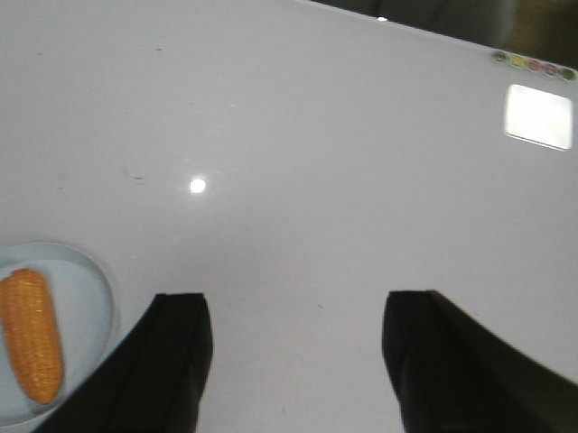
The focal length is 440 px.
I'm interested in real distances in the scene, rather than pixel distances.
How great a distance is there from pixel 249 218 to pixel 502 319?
325 mm

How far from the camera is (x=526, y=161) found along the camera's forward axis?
0.641 meters

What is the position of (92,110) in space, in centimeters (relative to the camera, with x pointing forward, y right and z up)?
(60.2, -26.0, 12.9)

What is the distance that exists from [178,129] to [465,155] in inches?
15.87

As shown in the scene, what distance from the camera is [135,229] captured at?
0.533m

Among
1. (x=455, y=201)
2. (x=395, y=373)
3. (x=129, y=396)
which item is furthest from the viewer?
(x=455, y=201)

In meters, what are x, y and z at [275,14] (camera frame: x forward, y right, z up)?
(0.719, -0.016, 0.307)

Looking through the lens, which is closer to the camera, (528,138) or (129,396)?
(129,396)

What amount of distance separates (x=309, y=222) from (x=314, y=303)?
0.103 m

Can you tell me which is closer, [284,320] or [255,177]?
[284,320]

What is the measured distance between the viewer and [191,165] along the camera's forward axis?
22.86 inches

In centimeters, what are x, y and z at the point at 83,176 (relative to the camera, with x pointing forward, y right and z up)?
(55.7, -25.2, 3.7)

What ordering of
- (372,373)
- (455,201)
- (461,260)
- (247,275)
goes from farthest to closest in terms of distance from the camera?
(455,201) > (461,260) > (247,275) > (372,373)

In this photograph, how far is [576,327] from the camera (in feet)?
1.757

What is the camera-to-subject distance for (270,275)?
52.5 cm

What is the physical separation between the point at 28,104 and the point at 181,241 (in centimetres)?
28.7

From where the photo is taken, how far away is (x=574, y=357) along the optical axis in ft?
1.701

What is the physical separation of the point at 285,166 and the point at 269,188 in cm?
4.2

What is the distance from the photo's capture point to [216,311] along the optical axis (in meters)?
0.500

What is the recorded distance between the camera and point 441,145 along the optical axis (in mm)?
638

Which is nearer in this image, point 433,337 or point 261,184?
point 433,337

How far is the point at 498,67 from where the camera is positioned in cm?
71.9

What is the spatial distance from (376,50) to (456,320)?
0.678m
